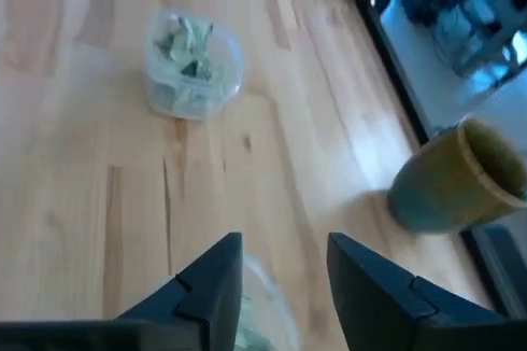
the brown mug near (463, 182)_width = 8.7 cm
